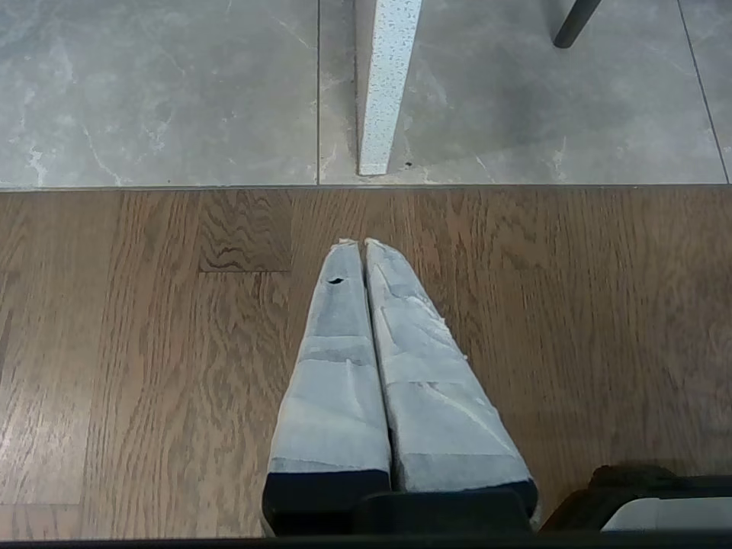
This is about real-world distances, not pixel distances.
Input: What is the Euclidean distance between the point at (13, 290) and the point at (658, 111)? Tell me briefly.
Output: About 1.018 metres apart.
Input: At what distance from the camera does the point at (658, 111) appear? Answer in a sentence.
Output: The camera is 0.838 metres from the point at (658, 111).
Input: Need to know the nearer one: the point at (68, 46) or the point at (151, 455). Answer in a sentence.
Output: It looks like the point at (151, 455) is nearer.
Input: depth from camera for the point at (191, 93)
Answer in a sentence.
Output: The camera is 0.788 metres from the point at (191, 93).
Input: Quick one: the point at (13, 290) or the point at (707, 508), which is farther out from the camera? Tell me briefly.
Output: Probably the point at (13, 290).
